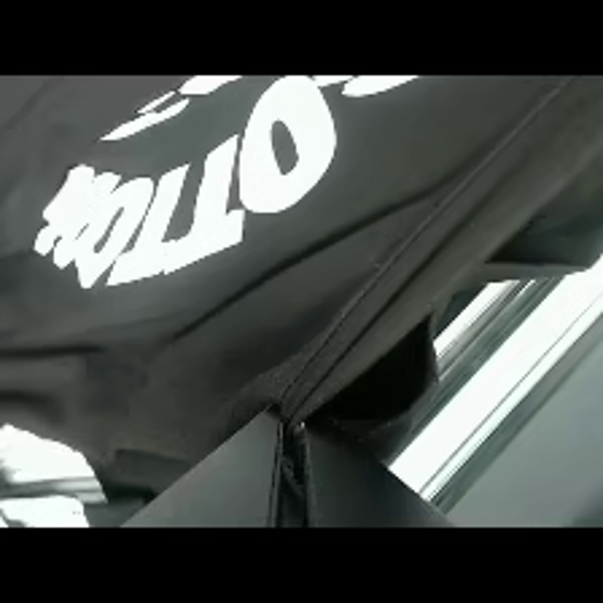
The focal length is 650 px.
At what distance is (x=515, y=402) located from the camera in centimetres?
47.7

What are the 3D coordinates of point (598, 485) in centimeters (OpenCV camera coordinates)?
(23.4, 12.8, 47.6)

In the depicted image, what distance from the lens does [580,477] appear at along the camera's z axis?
478mm

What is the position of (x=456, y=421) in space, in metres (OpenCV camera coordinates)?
(0.128, 0.079, 0.472)

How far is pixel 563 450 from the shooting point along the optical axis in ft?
1.57

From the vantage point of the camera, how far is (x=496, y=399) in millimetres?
477

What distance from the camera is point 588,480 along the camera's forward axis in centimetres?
47.8

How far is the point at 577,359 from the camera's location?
48.4 cm

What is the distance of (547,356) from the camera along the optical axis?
482mm

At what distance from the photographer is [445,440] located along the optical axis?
0.47m

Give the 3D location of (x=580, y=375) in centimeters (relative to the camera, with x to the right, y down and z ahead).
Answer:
(22.4, 4.7, 48.4)

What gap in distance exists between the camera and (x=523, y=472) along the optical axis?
0.47 metres
